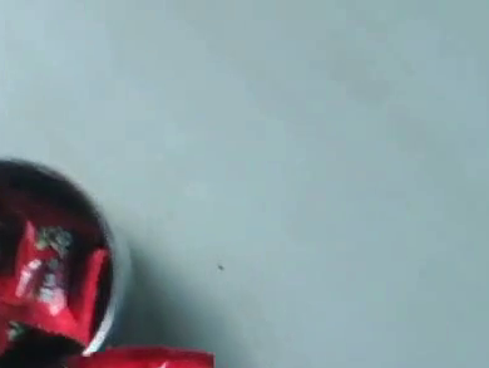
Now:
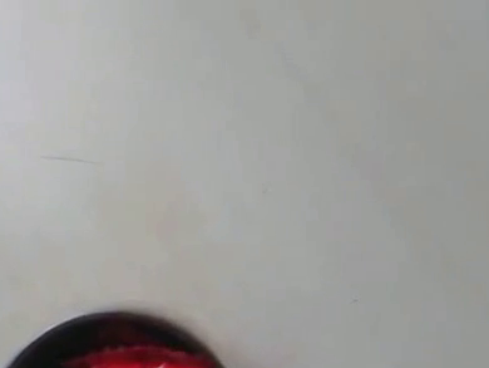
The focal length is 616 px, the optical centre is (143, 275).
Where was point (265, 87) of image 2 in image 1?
out of view
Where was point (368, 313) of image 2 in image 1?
[234, 158]
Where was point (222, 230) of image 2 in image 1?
[94, 104]
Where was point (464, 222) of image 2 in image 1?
[305, 63]
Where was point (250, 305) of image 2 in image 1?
[130, 170]
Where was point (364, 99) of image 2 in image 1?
out of view
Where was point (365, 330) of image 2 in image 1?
[234, 174]
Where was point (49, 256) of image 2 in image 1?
out of view
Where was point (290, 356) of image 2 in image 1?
[172, 208]
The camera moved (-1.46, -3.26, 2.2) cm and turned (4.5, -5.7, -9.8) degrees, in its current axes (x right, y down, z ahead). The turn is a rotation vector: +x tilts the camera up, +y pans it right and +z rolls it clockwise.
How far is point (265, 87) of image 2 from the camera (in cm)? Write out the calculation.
Same point in image 1: out of view, so can't triangulate
Estimated depth ≈ 24.0 cm
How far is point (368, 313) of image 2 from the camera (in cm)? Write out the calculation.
Same point in image 1: (234, 158)
Lens distortion: small
With the camera's turn undone = (234, 158) rotated by (-4.5, 5.7, 9.8) degrees = (311, 228)
Shift in y = 228 - 313 = -85 px
Pixels from centre = 228 - 275 = -47 px
Depth = (focal length * move down - pixels from centre * move ahead) / shift = (616 * (-3.26) - (-47) * 2.2) / (-85) = (-2008.16 - (-103.4)) / (-85) = -1904.76 / (-85) = 22.4 cm
